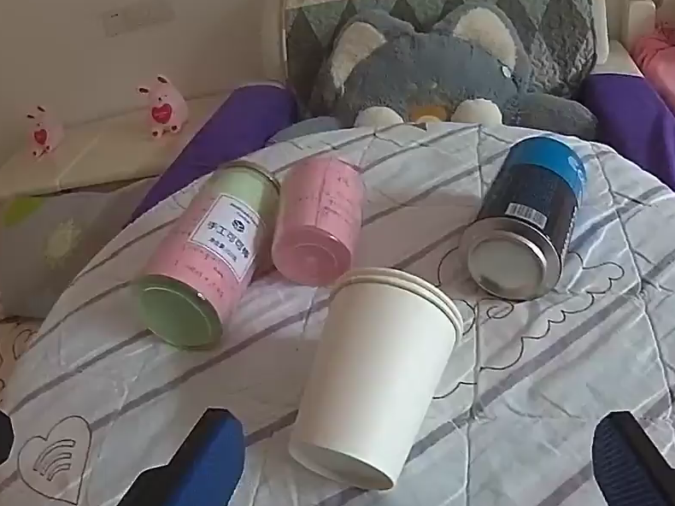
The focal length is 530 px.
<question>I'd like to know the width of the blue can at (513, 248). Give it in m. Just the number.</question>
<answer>0.06</answer>
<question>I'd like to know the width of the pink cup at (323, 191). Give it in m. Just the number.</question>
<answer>0.06</answer>
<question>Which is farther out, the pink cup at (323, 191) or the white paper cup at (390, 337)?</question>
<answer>pink cup</answer>
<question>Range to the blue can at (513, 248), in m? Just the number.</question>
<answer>0.30</answer>
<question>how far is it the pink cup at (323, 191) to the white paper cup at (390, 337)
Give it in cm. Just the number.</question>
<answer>14</answer>
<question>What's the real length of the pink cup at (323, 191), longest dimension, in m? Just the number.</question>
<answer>0.09</answer>
